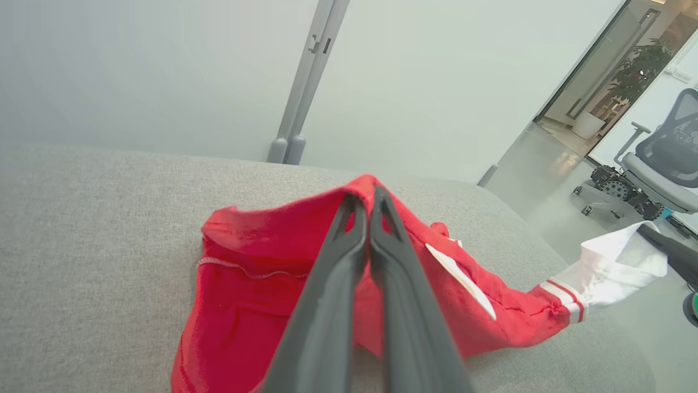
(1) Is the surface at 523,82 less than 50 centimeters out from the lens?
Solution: No.
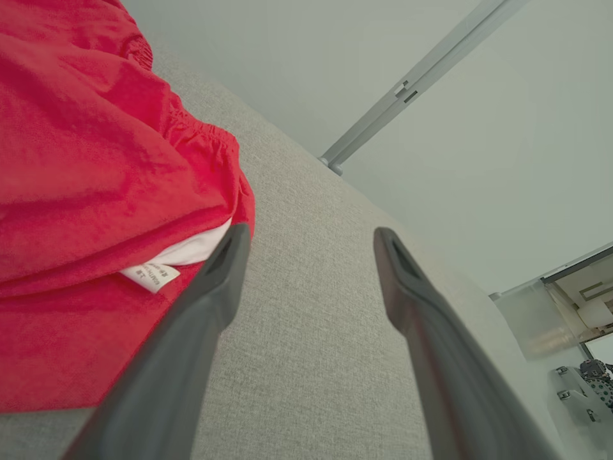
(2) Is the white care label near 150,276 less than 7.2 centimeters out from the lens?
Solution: No.
